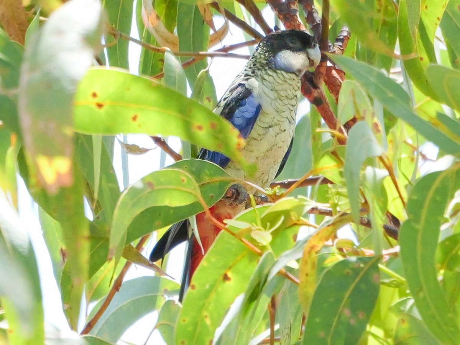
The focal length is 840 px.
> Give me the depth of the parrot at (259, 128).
Relative to the camera, the parrot at (259, 128) sits at a depth of 74.4 cm.
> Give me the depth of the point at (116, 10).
Relative to the camera, the point at (116, 10) sits at a depth of 62.6 cm.
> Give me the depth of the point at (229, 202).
Relative to the camera, the point at (229, 202) sits at a depth of 72.8 cm.
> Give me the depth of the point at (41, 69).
Relative to the camera, the point at (41, 69) sits at a depth of 40.1 cm.
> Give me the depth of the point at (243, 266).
Relative to the camera, the point at (243, 266) sits at a depth of 50.3 cm.
